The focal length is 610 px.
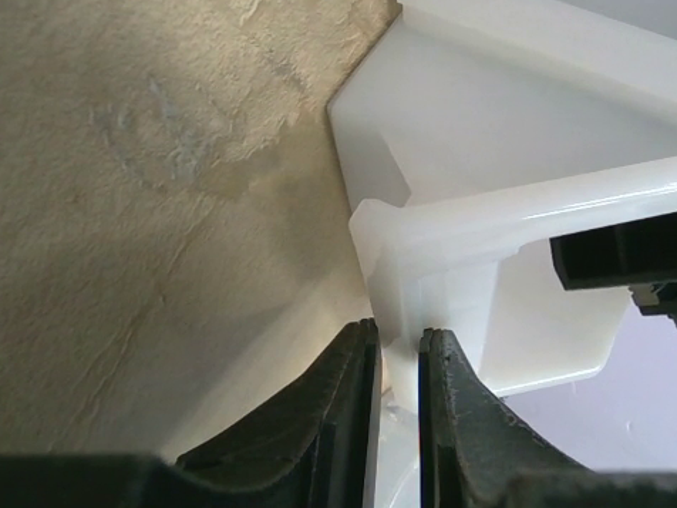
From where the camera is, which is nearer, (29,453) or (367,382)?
(29,453)

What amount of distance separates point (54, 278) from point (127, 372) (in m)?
0.03

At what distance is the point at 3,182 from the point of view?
7.2 cm

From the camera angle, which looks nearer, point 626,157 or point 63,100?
point 63,100

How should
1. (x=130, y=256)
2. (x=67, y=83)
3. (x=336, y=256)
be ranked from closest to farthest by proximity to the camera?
(x=67, y=83)
(x=130, y=256)
(x=336, y=256)

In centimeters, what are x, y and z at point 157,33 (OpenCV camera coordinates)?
(-2.2, -2.8, 8.0)

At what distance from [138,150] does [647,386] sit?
0.59 m

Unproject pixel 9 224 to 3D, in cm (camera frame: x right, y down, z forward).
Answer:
(-3.7, -0.3, 7.5)

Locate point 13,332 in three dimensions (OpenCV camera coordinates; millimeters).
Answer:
(-40, 10, 82)

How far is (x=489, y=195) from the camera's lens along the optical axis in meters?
0.10

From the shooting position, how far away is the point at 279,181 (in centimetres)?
12.3

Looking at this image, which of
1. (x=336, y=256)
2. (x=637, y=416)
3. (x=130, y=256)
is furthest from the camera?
(x=637, y=416)

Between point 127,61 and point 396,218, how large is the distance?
0.158 feet

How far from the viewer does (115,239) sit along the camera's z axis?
3.58 inches

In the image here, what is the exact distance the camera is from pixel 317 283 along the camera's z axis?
0.537ft

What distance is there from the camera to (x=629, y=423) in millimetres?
575

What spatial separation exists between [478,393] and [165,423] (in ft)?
0.21

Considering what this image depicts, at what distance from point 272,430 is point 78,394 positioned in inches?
1.30

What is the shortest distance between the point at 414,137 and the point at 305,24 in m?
0.03

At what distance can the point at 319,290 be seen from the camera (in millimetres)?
167

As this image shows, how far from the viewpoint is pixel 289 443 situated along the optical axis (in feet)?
0.26

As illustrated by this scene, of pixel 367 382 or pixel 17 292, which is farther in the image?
pixel 367 382

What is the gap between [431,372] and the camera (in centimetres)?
10.7
